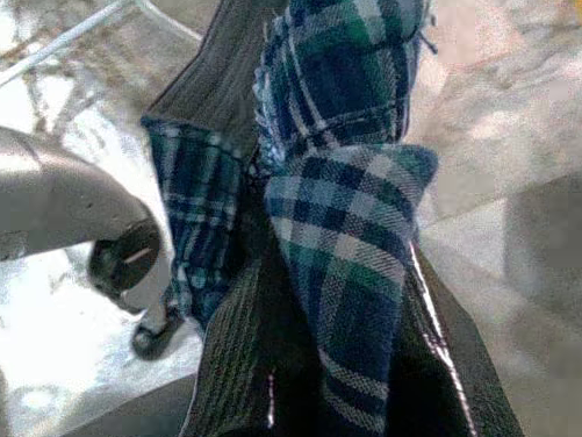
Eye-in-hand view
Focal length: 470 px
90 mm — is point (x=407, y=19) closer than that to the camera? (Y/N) Y
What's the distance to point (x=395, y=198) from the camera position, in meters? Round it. 0.06
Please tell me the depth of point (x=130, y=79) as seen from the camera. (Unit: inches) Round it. 39
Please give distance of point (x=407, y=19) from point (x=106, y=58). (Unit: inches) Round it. 42
